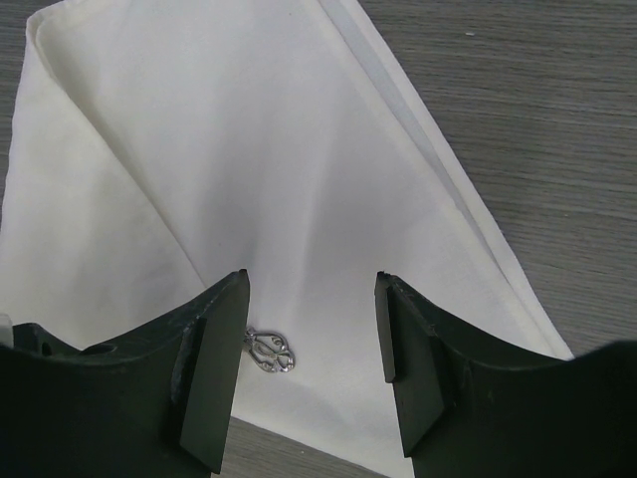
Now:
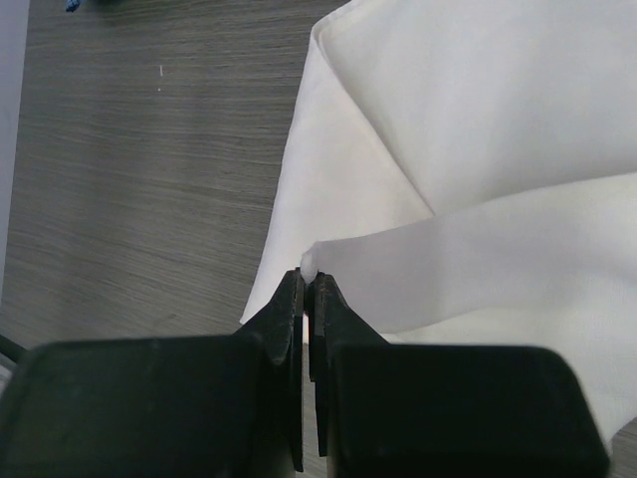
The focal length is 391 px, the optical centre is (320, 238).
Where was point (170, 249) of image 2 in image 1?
out of view
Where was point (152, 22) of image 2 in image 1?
out of view
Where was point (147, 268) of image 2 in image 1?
out of view
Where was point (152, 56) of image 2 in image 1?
out of view
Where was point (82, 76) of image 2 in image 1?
out of view
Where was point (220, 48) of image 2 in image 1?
out of view
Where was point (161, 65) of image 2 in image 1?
out of view
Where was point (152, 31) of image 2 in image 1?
out of view
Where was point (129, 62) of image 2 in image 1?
out of view
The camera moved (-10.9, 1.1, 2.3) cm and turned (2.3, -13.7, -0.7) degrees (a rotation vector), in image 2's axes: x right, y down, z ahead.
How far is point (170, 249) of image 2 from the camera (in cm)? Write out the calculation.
In image 1: out of view, so can't triangulate
Depth ~ 36.0 cm
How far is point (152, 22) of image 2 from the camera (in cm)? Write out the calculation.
In image 1: out of view, so can't triangulate
Depth ~ 37.0 cm
